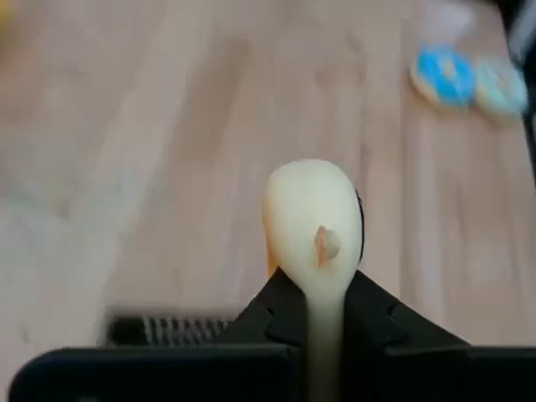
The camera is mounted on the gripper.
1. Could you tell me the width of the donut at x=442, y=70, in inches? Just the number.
3.2
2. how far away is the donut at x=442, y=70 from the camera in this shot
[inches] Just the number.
16.9
